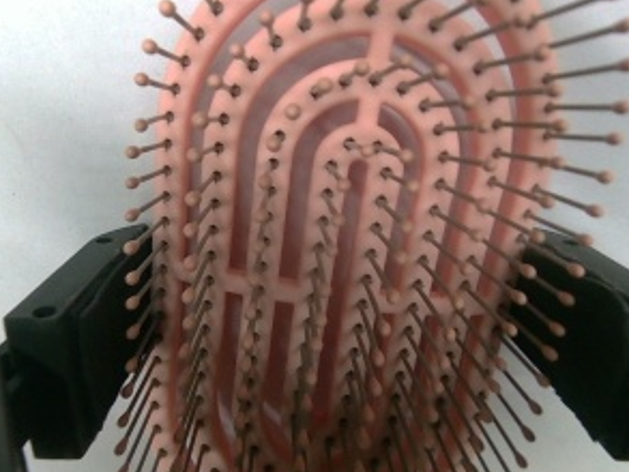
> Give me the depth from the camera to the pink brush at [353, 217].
Estimated at 76 mm.
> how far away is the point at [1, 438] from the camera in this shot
The camera is 47 mm from the point at [1, 438].
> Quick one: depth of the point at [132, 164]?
92 mm, roughly.
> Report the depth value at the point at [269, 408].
Somewhere near 84 mm.
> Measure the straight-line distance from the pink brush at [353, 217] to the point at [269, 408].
roughly 38 mm
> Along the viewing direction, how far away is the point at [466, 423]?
85 mm.
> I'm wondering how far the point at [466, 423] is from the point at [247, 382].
40 mm or so.
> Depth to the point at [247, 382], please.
82 mm.
